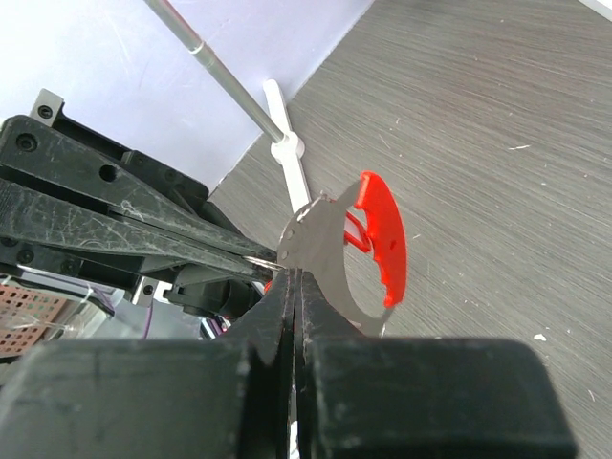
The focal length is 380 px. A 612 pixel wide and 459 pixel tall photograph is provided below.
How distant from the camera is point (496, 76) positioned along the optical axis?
1.768ft

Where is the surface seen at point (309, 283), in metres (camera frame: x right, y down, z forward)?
(0.003, 0.016, 0.125)

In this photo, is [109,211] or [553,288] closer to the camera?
[109,211]

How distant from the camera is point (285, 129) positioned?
0.697 m

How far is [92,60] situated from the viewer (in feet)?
1.921

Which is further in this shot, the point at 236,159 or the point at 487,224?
the point at 236,159

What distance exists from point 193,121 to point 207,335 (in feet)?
1.334

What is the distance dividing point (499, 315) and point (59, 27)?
70.9 cm

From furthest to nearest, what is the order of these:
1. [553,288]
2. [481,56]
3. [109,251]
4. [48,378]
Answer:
[481,56]
[553,288]
[109,251]
[48,378]

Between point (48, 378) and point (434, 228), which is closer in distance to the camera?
point (48, 378)

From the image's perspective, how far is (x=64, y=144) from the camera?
157mm

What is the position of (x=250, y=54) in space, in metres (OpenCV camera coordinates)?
(-0.098, -0.345, 0.721)

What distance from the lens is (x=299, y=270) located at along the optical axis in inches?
5.72

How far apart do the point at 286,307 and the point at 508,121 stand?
52.2 centimetres

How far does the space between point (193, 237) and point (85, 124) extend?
23.58 inches

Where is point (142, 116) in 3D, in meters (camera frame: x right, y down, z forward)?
(-0.287, -0.212, 0.674)

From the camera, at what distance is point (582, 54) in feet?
1.598

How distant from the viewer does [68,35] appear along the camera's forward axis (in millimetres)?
553

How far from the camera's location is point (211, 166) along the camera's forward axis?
0.815m

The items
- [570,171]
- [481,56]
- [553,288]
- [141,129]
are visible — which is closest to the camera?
[553,288]

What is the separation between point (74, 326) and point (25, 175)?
0.836 metres

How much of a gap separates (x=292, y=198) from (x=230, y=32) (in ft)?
1.090

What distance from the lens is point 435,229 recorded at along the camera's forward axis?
502 mm
